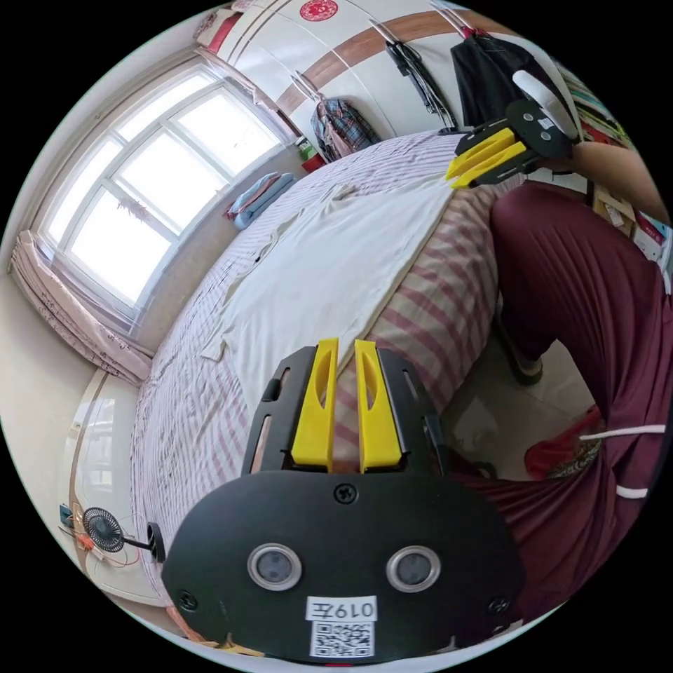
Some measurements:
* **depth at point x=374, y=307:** 25.8 centimeters
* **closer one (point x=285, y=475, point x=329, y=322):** point x=285, y=475
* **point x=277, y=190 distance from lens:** 147.7 centimeters
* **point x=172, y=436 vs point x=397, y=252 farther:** point x=172, y=436
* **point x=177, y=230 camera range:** 167.5 centimeters
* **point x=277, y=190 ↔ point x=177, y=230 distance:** 140.4 centimeters
